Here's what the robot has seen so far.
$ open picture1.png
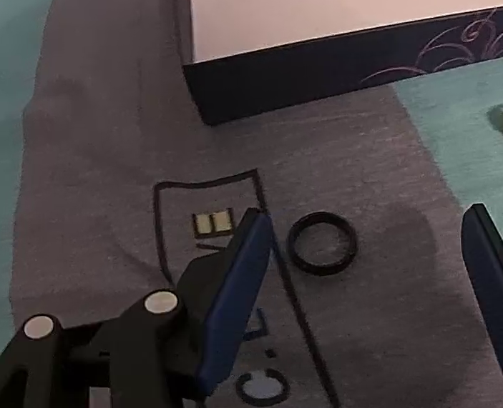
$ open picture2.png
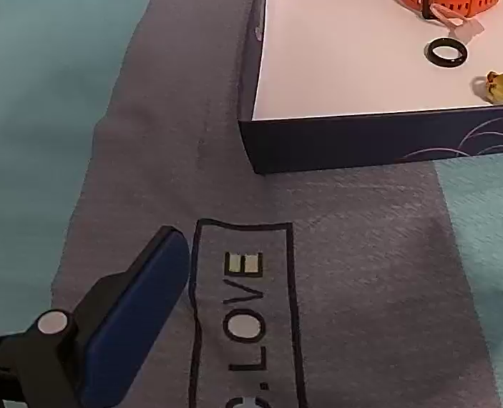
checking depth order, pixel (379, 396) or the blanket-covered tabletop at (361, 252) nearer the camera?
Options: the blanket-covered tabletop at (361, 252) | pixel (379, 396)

pixel (379, 396)

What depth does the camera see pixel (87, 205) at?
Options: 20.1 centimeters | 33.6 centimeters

20.1 centimeters

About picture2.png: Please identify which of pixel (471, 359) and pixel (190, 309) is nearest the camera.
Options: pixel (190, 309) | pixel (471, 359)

pixel (471, 359)

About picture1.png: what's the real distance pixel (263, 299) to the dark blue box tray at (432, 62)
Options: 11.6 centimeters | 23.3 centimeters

11.6 centimeters

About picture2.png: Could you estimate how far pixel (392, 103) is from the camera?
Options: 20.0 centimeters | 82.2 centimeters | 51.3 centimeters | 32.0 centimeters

20.0 centimeters

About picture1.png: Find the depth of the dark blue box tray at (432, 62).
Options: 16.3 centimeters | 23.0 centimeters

16.3 centimeters

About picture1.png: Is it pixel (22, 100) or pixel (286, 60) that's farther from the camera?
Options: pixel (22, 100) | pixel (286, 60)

pixel (22, 100)

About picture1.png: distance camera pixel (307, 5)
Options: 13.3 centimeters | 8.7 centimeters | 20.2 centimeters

20.2 centimeters

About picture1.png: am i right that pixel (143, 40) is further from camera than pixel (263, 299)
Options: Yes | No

Yes

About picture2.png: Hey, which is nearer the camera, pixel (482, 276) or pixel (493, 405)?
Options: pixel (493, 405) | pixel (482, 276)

pixel (493, 405)

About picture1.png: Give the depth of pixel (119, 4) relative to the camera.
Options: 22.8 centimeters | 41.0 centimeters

22.8 centimeters

